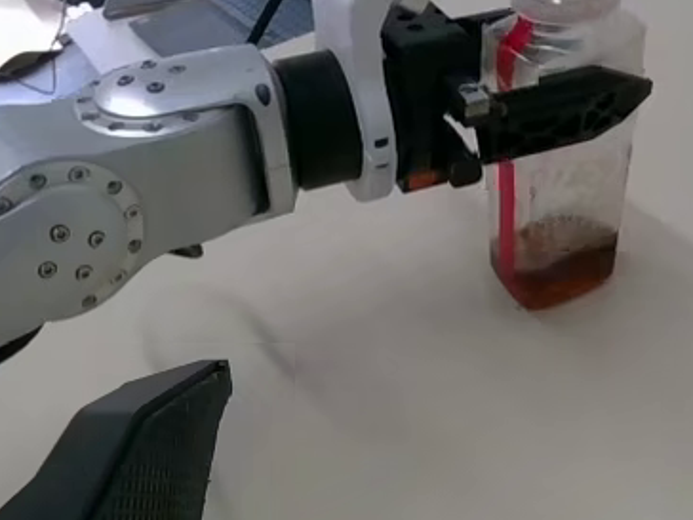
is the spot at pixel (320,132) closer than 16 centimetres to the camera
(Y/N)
N
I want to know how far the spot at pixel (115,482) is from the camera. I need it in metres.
In this image, the depth of the spot at pixel (115,482) is roughly 0.068 metres.
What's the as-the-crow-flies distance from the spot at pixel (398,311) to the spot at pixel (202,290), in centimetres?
The estimated distance from the spot at pixel (202,290) to the spot at pixel (398,311) is 11.2 centimetres.
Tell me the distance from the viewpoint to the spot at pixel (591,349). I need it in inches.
In camera coordinates, the spot at pixel (591,349) has a depth of 12.9 inches.
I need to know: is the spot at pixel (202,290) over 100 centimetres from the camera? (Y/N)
N
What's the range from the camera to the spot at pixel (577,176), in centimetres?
The camera is separated from the spot at pixel (577,176) by 31.6 centimetres.
